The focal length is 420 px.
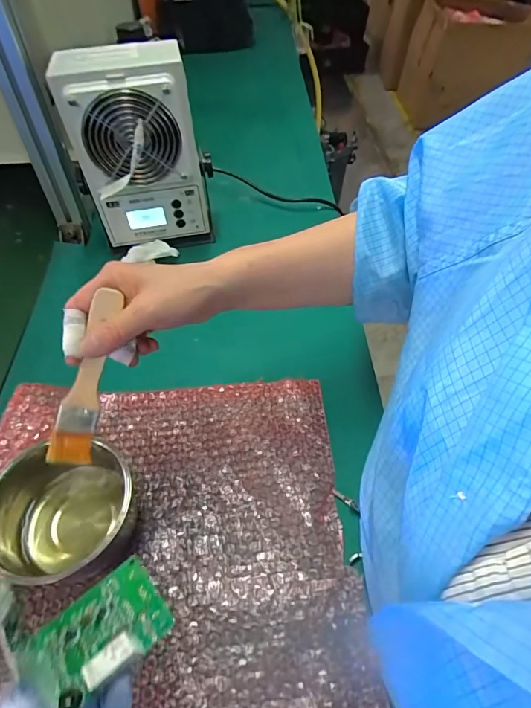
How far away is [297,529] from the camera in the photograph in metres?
0.397

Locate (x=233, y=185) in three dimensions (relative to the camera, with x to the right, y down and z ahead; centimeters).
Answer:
(-5.9, -31.7, 78.5)

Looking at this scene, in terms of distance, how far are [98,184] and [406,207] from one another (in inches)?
16.97

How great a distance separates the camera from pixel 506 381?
179 mm

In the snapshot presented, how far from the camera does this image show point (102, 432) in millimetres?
471

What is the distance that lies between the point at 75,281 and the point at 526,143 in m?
0.611

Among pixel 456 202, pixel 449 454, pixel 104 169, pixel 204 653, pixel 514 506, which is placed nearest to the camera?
pixel 514 506

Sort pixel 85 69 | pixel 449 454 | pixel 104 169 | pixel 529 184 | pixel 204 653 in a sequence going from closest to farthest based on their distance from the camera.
1. pixel 449 454
2. pixel 529 184
3. pixel 204 653
4. pixel 85 69
5. pixel 104 169

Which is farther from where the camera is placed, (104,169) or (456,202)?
(104,169)

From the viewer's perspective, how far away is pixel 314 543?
15.38 inches

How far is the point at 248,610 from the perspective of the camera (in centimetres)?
36.1

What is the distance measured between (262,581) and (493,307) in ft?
1.013

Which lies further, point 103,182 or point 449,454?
point 103,182

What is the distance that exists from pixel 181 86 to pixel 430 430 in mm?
480

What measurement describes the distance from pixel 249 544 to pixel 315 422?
0.479 feet

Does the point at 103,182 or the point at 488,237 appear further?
the point at 103,182

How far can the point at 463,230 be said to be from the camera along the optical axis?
10.25 inches

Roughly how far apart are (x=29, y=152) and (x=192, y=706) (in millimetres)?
675

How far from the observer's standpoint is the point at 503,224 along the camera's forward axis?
23.5 cm

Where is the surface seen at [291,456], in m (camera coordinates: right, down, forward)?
(0.027, 0.107, 0.437)

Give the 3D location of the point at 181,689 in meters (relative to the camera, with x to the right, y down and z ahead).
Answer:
(-0.066, 0.266, 0.331)

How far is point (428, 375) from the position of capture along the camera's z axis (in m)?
0.220

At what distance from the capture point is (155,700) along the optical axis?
32.7 centimetres
